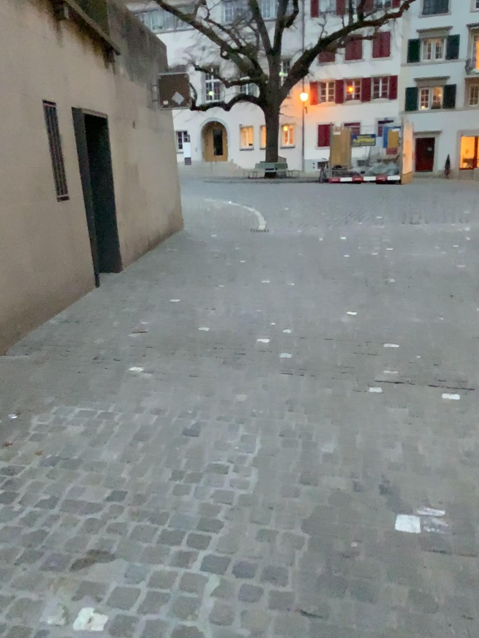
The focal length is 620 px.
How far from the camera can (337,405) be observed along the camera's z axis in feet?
11.4

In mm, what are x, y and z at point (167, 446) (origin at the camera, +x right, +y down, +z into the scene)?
(-347, 620, 2976)

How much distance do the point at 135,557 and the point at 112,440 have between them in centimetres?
98

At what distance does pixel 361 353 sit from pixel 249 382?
1009 millimetres

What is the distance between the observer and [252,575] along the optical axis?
6.70 ft

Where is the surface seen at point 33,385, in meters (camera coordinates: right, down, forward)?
(-1.28, 0.41, 3.79)

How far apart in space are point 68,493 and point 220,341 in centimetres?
230

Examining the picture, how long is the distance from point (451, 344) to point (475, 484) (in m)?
2.15

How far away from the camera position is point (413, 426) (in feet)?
10.6

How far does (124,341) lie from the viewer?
15.4 feet

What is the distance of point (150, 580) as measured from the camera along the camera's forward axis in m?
2.00

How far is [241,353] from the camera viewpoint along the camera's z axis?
4424mm

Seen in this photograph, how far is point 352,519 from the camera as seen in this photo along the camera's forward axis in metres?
2.37

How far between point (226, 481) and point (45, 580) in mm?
891

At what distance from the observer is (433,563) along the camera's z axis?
2.12m

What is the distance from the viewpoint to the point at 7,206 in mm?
4661

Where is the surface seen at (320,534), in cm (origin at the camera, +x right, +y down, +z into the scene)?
(30, 80, 228)
